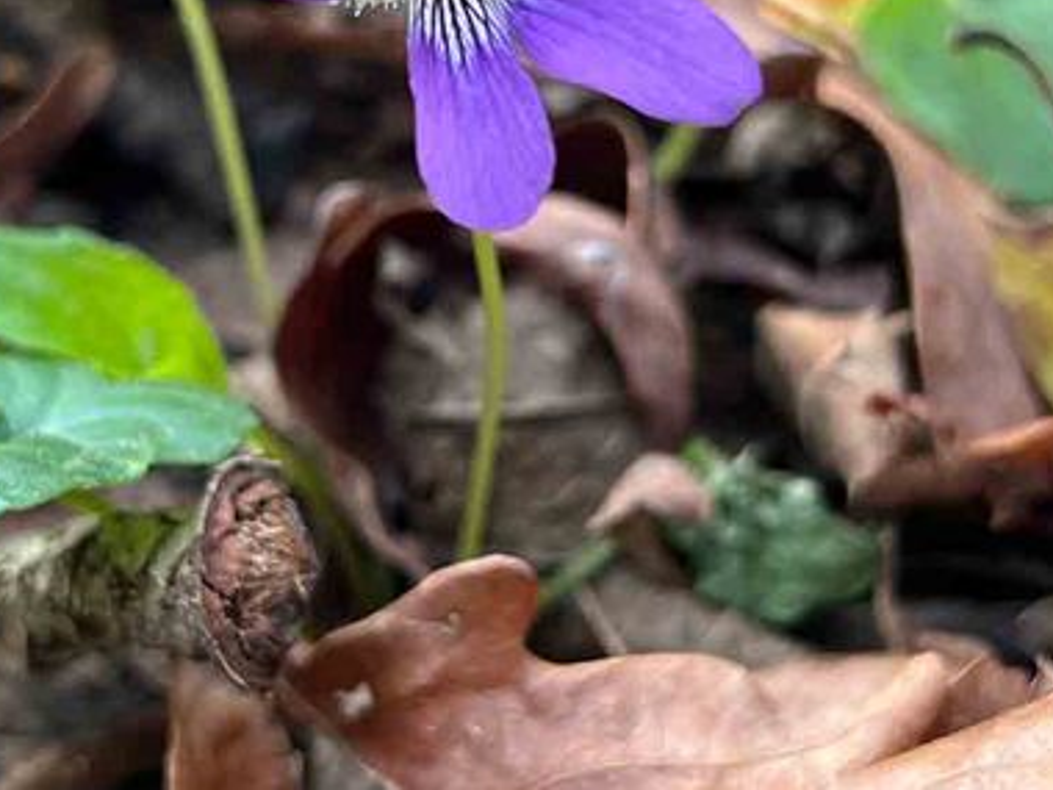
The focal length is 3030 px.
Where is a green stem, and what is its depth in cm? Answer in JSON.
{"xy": [486, 397], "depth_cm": 17.2}
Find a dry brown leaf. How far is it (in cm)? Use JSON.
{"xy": [541, 250], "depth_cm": 19.4}
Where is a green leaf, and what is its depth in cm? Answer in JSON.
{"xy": [48, 297], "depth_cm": 17.2}
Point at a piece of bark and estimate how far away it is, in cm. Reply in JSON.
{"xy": [112, 583], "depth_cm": 16.3}
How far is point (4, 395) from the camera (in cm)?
16.3
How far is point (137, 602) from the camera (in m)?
0.161
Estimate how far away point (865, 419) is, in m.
0.179
